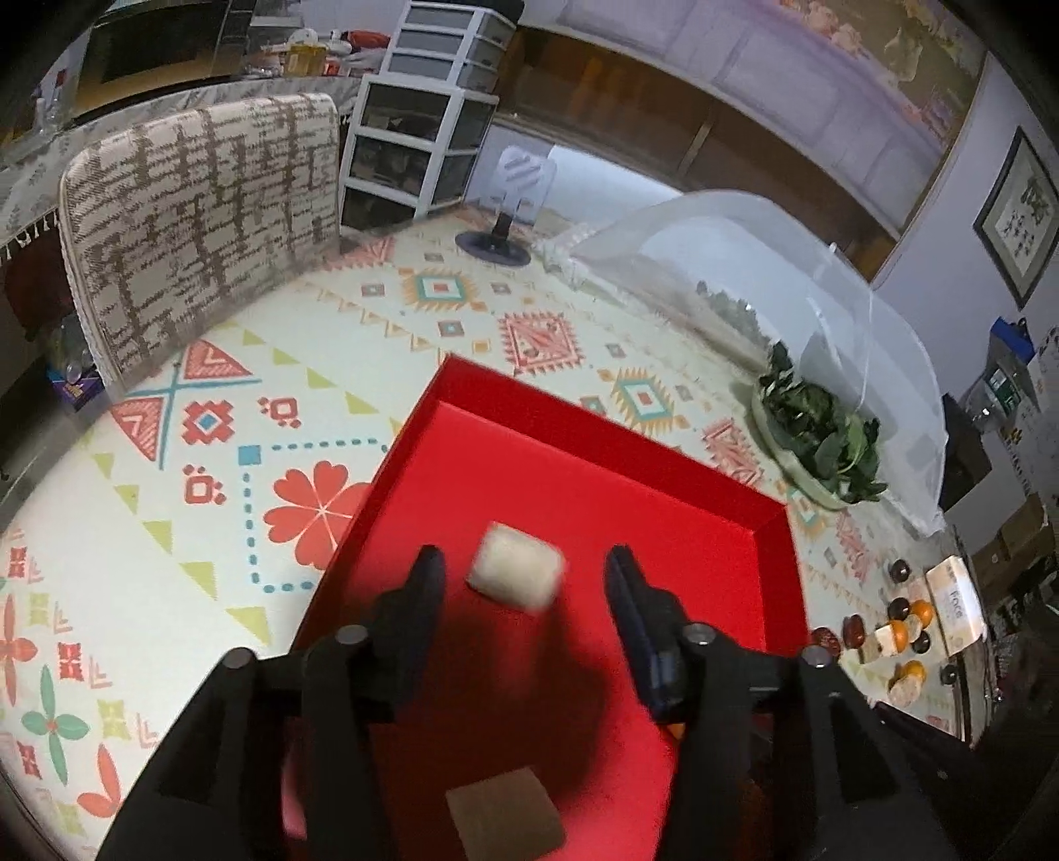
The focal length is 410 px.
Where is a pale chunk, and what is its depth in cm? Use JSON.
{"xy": [518, 573], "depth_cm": 15.0}
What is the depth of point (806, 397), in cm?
32.6
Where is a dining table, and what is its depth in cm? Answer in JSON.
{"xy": [199, 477], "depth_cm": 14.6}
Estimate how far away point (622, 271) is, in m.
0.41
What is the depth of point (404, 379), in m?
0.23
